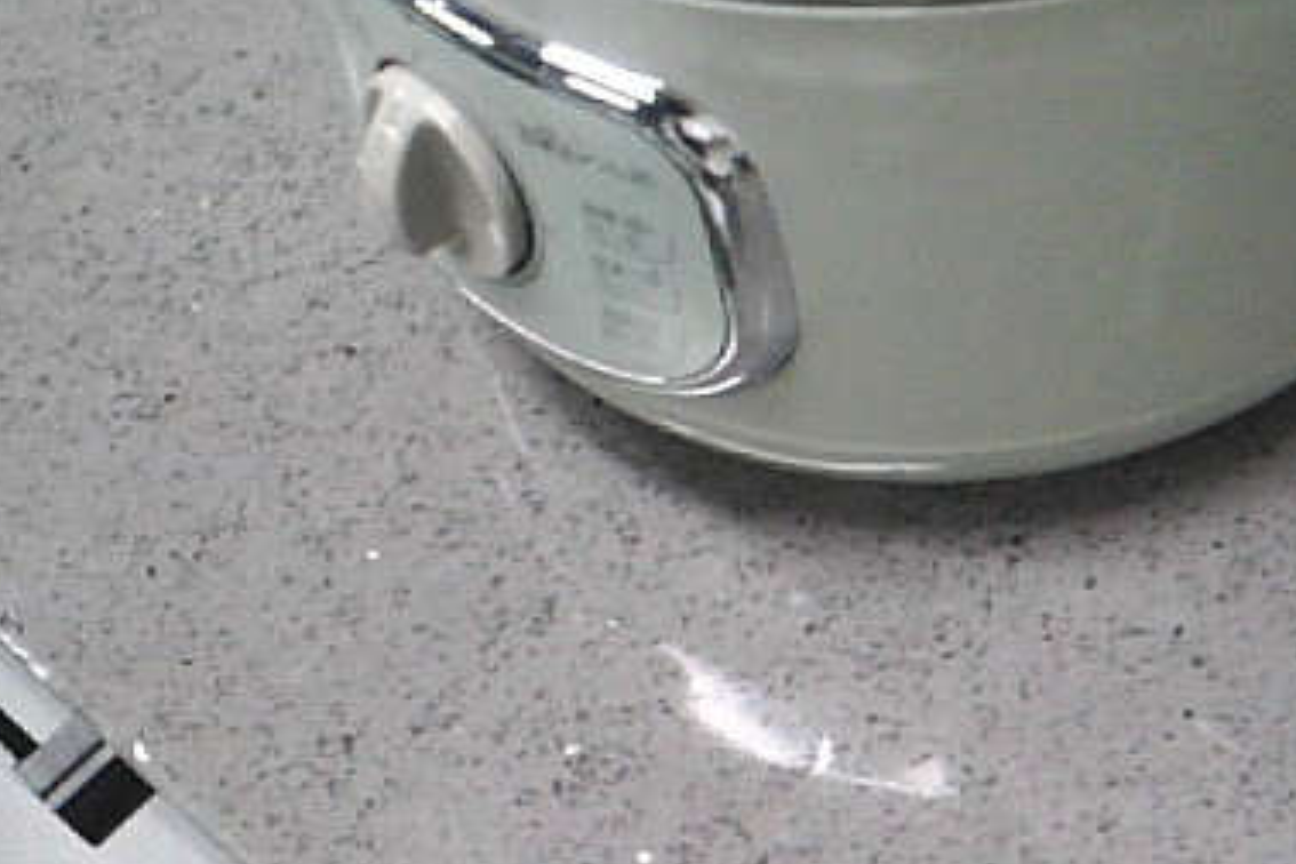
The metal knob at (440, 186): how wide? (in centimetres) Just the number.

4

